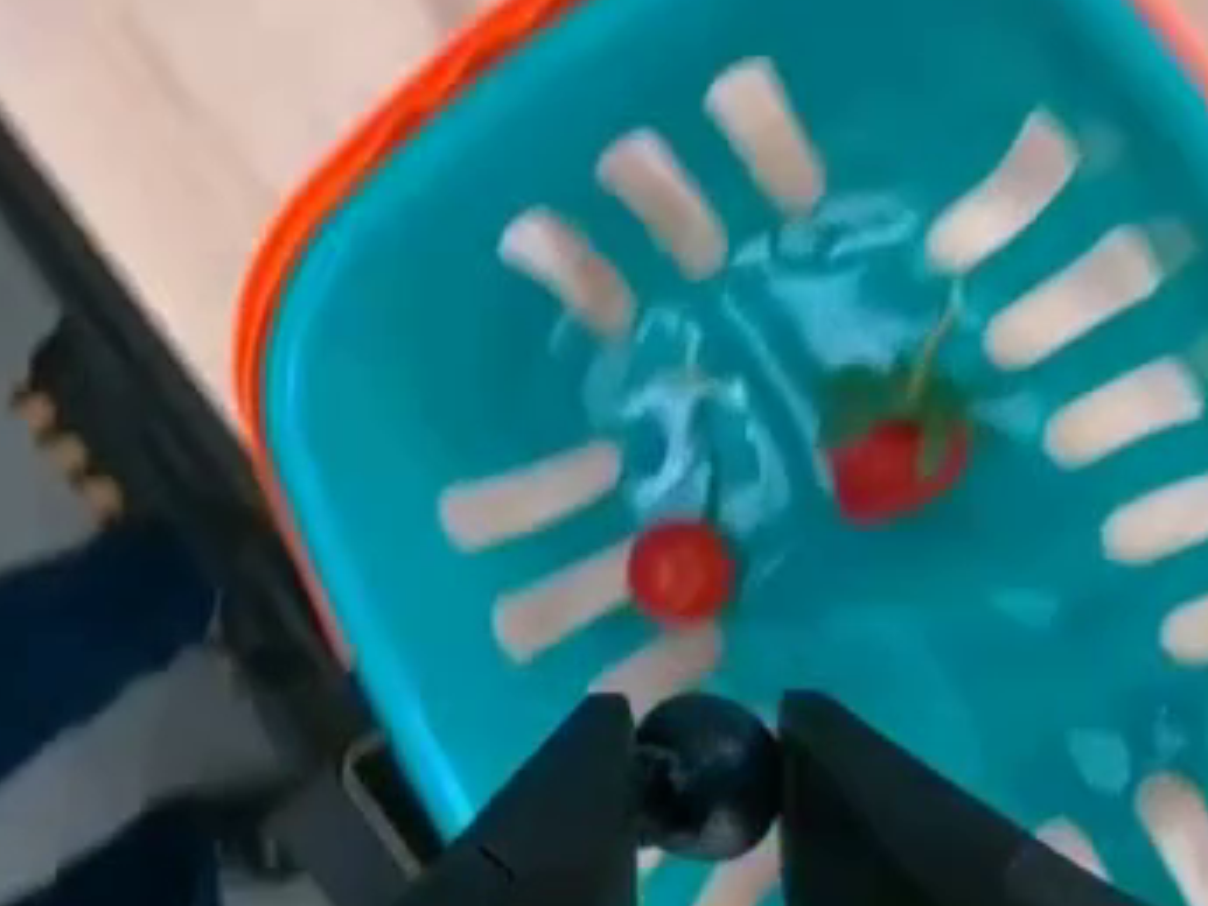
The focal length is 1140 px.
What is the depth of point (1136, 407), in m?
0.256
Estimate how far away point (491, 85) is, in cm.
19.8
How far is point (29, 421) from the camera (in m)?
1.296
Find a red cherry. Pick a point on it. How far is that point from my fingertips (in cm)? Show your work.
Where the fingertips would meet: at (719, 741), depth: about 10.9 cm
Red cherry: at (677, 557), depth: about 26.9 cm
Ahead = object depth - fingertip depth = 26.9 - 10.9 = 16.0 cm
Right of the fingertips: about 0.6 cm
Down from the fingertips: about -1.6 cm
Total distance = sqrt(ahead^2 + right^2 + down^2) = sqrt(16.0^2 + 0.6^2 + (-1.6)^2) = 16.1 cm
